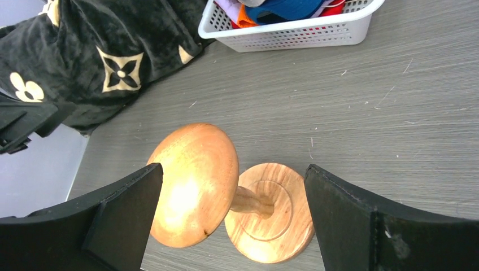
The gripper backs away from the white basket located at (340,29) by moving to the left.
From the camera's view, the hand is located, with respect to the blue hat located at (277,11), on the left.
